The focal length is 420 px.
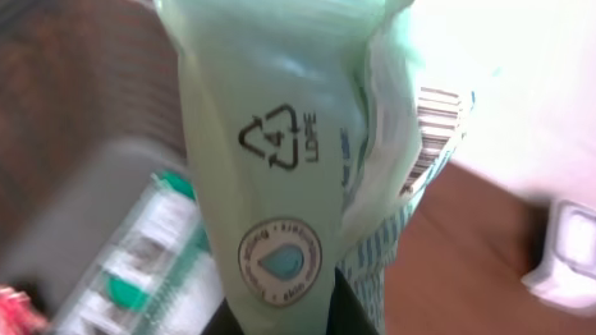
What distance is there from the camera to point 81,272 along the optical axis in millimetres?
426

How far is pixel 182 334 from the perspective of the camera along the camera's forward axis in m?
0.416

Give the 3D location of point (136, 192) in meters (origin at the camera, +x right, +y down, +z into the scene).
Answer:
(-0.188, 0.029, 0.478)

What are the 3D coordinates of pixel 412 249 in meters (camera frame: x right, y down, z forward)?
(0.159, 0.114, 0.593)

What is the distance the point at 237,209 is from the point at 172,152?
1.504ft

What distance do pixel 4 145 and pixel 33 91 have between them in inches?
1.94

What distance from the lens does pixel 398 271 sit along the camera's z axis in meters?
0.570

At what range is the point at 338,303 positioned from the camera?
0.076 m

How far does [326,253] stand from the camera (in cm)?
6.9

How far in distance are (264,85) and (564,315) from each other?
0.708 meters

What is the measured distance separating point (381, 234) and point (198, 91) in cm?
5.9

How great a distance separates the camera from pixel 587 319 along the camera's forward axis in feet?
2.049

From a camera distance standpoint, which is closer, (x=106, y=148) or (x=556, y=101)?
(x=106, y=148)

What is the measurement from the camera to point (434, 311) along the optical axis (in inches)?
22.01

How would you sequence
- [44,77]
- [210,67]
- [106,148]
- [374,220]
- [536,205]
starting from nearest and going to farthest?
[210,67] → [374,220] → [44,77] → [106,148] → [536,205]

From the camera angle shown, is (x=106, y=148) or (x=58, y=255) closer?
(x=58, y=255)

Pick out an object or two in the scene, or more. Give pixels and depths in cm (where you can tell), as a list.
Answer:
- white-green packet (150, 278): 43.2 cm
- pale green plastic pouch (283, 156): 6.8 cm
- barcode (434, 137)

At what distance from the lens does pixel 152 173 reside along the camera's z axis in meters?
0.495
